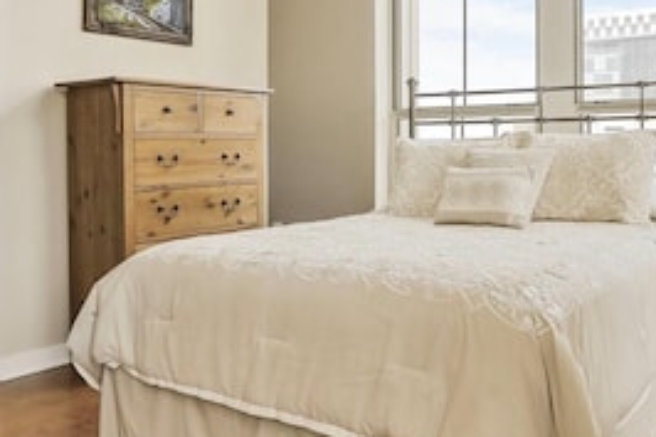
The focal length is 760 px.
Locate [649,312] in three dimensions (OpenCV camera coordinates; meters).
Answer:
(0.97, 0.27, 2.31)

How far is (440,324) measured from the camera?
5.90 ft

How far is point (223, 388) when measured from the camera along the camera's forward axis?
220 cm

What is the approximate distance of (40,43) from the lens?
3670 millimetres

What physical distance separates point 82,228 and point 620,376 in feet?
8.60

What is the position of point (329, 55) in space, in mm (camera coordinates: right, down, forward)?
(13, -1034, 4708)

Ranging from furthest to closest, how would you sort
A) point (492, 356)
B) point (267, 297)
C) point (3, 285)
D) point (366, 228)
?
point (3, 285)
point (366, 228)
point (267, 297)
point (492, 356)

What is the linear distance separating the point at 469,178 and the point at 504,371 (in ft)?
4.79

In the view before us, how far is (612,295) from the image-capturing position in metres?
2.04

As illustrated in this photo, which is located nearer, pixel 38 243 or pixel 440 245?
pixel 440 245

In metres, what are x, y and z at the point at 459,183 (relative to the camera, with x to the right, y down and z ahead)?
(0.54, -0.15, 3.05)

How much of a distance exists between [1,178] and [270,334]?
206cm

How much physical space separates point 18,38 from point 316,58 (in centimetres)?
184

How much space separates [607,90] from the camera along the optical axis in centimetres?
381

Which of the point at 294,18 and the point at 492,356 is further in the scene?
the point at 294,18

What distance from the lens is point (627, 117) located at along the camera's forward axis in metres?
3.76

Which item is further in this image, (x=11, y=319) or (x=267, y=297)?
(x=11, y=319)

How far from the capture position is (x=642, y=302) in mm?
2245

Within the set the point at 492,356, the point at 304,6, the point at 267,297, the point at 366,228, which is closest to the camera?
the point at 492,356

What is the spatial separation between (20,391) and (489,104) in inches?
108

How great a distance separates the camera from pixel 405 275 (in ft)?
6.40

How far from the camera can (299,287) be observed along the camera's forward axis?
207 cm

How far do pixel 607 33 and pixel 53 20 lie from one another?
2.80 m
